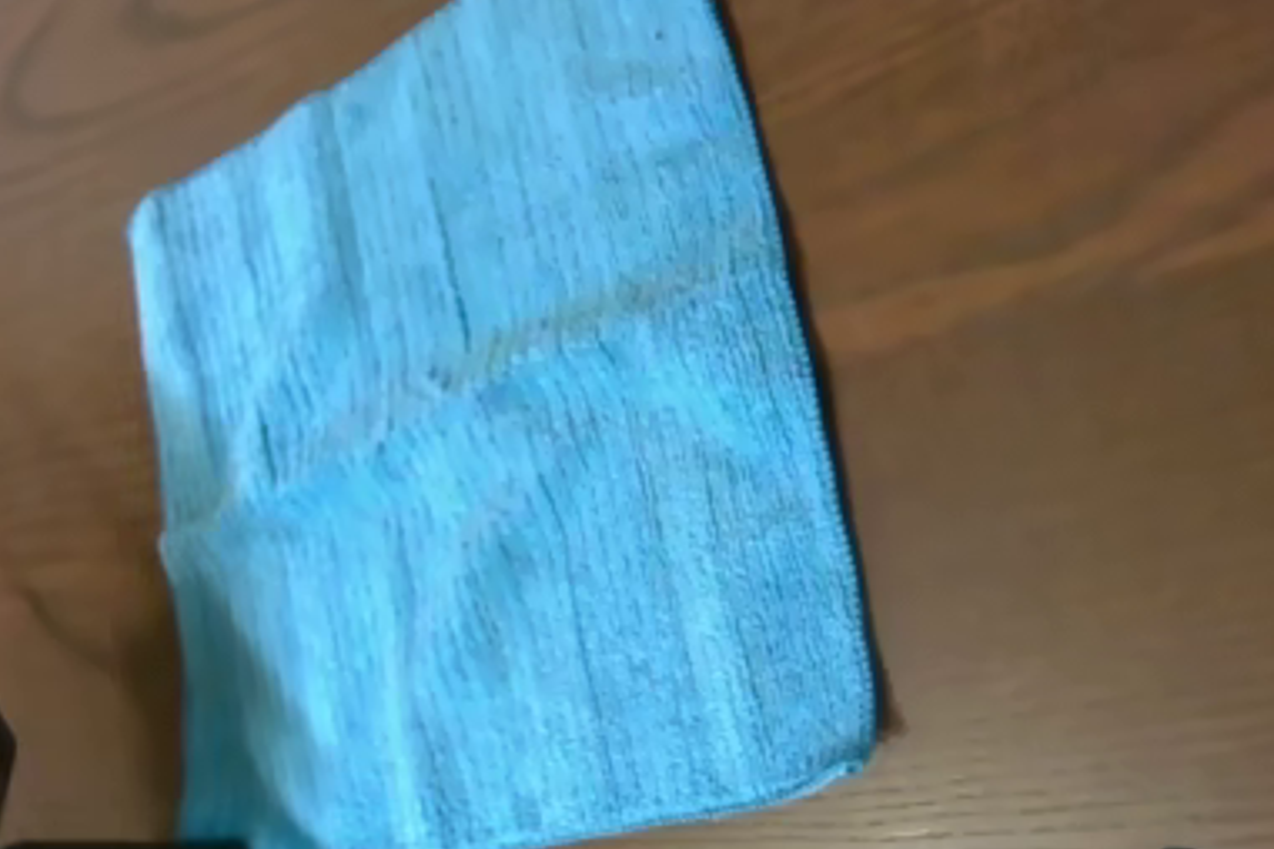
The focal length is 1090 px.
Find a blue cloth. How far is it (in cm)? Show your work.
Position in the image: (506, 556)
Endpoints: (395, 43), (545, 845)
Span in pixels = sqrt((545 - 395)^2 + (845 - 43)^2) = 816 px
True span: about 29.1 cm
Depth = focal length * true span / span in pixels = 1090 * 29.1 / 816 = 38.9 cm
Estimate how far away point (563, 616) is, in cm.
35.7
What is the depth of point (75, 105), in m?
0.498
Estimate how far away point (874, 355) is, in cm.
30.4
